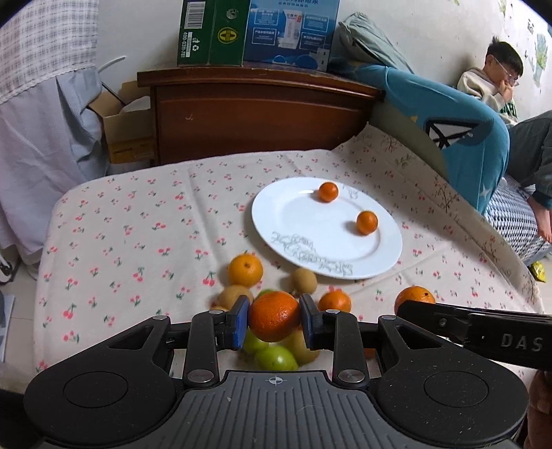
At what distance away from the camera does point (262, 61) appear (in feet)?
1.929

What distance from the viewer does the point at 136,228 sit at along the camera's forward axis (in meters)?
0.288

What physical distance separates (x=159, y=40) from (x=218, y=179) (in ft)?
2.026

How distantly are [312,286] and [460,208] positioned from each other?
294mm

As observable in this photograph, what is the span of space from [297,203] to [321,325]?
0.889ft

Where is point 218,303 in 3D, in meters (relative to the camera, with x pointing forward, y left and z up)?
(0.218, 0.051, -0.057)

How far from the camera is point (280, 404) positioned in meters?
0.050

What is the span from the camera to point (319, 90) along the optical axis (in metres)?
0.441

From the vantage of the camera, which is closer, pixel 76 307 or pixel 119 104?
pixel 76 307

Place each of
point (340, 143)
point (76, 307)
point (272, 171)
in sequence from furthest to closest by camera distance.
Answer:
point (340, 143) → point (272, 171) → point (76, 307)

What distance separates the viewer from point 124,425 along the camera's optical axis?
3.7cm

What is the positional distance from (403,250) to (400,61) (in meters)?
0.508

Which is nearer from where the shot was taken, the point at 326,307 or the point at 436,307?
the point at 436,307

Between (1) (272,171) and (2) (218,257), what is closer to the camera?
(2) (218,257)

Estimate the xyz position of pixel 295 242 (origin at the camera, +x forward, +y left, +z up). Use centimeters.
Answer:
(29.9, -2.2, -0.5)

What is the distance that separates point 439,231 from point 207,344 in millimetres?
419

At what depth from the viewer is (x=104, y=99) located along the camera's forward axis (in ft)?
1.658

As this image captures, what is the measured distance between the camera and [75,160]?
1.422 ft

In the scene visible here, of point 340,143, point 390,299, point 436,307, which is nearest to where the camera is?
point 436,307

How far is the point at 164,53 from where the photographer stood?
1.967 ft

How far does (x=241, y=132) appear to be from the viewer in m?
0.470

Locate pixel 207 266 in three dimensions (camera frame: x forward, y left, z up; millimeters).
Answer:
(261, 72, -29)

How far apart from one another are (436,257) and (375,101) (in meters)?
0.374
